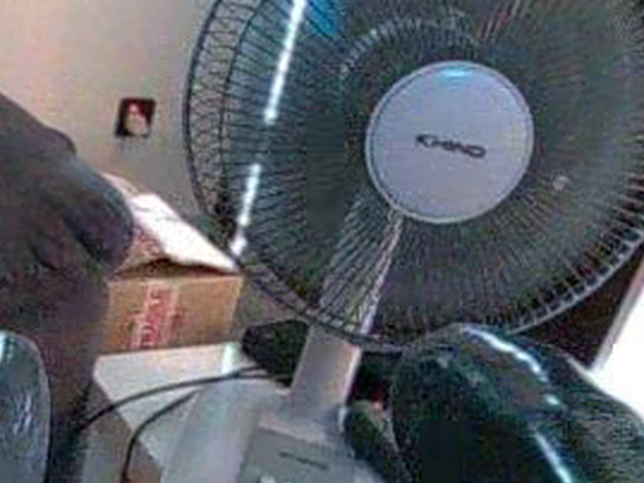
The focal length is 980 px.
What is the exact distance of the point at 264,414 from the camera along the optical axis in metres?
0.908

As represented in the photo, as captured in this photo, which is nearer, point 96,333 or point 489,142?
point 489,142

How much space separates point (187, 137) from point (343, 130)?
0.359 feet

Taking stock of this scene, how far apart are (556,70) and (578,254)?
0.129 m

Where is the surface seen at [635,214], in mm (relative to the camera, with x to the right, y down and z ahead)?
(212, -17, 715)

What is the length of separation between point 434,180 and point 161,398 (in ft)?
1.504

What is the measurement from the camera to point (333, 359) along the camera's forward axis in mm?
895

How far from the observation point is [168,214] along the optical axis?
1.203 metres

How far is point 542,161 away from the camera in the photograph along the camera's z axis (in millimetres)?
716

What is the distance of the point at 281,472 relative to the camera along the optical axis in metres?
0.847

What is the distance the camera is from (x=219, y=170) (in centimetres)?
69.9

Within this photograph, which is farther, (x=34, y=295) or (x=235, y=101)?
(x=34, y=295)

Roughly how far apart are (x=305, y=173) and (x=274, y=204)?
3.2 cm

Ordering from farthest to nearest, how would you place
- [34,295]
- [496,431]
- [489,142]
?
[34,295], [489,142], [496,431]

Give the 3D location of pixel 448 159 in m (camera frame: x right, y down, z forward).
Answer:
(0.077, -0.050, 0.631)

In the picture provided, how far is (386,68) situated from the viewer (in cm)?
67.4

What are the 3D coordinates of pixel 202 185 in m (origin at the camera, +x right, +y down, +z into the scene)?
(-0.087, -0.040, 0.705)

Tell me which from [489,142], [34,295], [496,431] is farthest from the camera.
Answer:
[34,295]

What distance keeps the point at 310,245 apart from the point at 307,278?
26 mm

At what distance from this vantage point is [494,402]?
0.087 metres

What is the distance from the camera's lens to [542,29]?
0.695m

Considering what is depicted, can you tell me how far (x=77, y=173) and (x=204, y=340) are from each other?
333 millimetres
